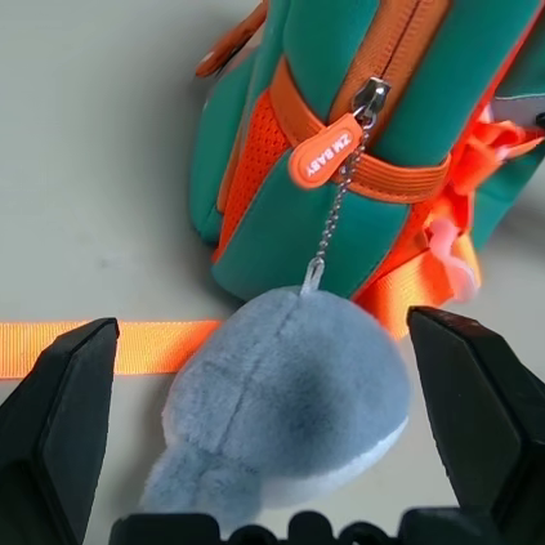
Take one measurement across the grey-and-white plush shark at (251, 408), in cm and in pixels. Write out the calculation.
Physical span ≈ 6.4 cm
Edge pixels: (201, 348), (322, 493)
Apparent span = √((322 - 201)² + (493 - 348)²) = 189 px
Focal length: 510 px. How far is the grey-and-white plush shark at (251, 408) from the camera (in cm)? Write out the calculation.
Distance = focal length × physical span / apparent span = 510 × 6.4 / 189 = 17.3 cm
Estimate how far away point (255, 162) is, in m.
0.190
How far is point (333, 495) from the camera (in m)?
0.220
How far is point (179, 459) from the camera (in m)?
0.163
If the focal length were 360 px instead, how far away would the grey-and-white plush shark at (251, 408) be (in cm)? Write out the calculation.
Distance = focal length × physical span / apparent span = 360 × 6.4 / 189 = 12.2 cm
